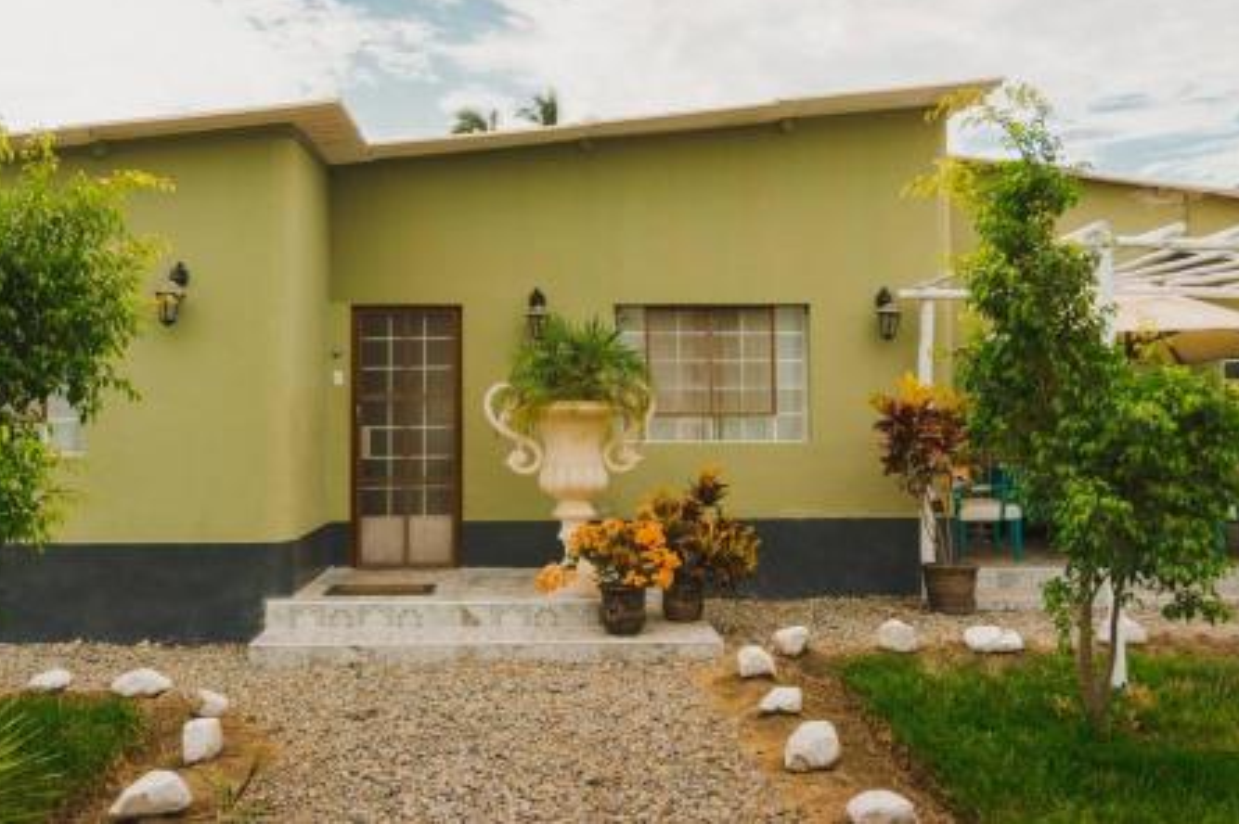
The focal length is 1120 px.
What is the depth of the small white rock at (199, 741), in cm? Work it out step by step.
Opposite edges: (197, 717), (197, 763)
Actual size ≈ 20.9 cm
Apparent size = 763 - 717 = 46 px
Depth = focal length * actual size / apparent size = 1120 * 20.9 / 46 = 508.9 cm
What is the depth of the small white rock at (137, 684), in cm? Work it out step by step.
Opposite edges: (110, 684), (173, 684)
Actual size ≈ 34.7 cm
Apparent size = 173 - 110 = 63 px
Depth = focal length * actual size / apparent size = 1120 * 34.7 / 63 = 616.9 cm
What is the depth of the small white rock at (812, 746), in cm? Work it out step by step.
Opposite edges: (783, 747), (841, 747)
Actual size ≈ 25.9 cm
Apparent size = 841 - 783 = 58 px
Depth = focal length * actual size / apparent size = 1120 * 25.9 / 58 = 500.1 cm
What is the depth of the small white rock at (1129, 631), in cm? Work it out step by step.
Opposite edges: (1096, 629), (1148, 632)
Actual size ≈ 33.8 cm
Apparent size = sqrt((1148 - 1096)^2 + (632 - 629)^2) = 52 px
Depth = focal length * actual size / apparent size = 1120 * 33.8 / 52 = 728.0 cm
